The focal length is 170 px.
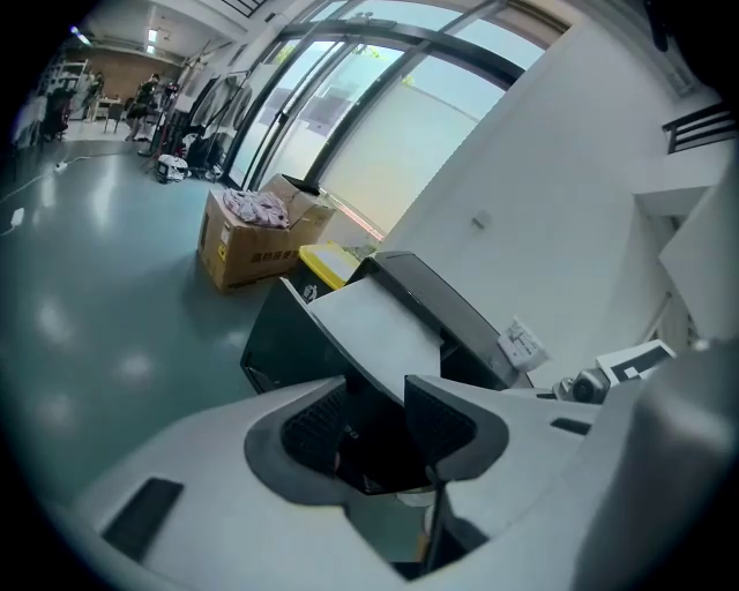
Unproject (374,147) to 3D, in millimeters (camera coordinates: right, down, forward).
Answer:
(24, -1222, 1204)

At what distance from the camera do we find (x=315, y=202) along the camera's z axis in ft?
3.446

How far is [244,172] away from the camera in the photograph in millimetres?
1634

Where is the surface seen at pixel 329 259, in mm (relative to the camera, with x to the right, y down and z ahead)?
(-216, -175, 872)

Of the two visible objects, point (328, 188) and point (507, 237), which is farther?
point (328, 188)

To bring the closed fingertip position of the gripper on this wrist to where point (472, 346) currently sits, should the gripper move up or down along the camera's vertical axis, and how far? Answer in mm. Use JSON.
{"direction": "down", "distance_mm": 37}

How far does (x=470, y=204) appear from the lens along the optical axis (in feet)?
2.813

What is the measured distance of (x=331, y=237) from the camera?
154.9cm

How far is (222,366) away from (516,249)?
1671 millimetres

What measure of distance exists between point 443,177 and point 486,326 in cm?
84.5

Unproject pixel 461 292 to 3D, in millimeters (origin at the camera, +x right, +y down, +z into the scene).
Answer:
(546, -3, 995)

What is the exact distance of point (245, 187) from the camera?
1.648 meters

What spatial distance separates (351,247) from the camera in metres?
1.504

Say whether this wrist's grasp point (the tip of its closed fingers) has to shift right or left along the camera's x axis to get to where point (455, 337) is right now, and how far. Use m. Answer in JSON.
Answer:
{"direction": "right", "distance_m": 0.122}

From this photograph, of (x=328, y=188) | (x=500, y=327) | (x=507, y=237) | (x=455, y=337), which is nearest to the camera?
(x=455, y=337)

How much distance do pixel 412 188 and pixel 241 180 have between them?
2.096 metres

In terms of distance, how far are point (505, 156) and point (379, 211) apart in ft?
3.172

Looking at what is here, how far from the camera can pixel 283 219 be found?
95.8 centimetres

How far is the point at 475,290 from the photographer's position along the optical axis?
38.10 inches

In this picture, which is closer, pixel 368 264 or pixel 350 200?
pixel 368 264

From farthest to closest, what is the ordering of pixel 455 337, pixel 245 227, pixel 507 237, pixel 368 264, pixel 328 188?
pixel 328 188, pixel 507 237, pixel 245 227, pixel 368 264, pixel 455 337

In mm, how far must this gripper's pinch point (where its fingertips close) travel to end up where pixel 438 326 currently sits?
183

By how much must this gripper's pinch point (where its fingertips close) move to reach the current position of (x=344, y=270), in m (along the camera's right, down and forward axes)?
(-0.145, -0.167, 0.757)

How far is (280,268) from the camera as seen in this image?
119.5 centimetres

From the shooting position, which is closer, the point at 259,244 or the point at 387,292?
the point at 387,292

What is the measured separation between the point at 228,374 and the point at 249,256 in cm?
64.4

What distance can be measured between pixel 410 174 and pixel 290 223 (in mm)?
959
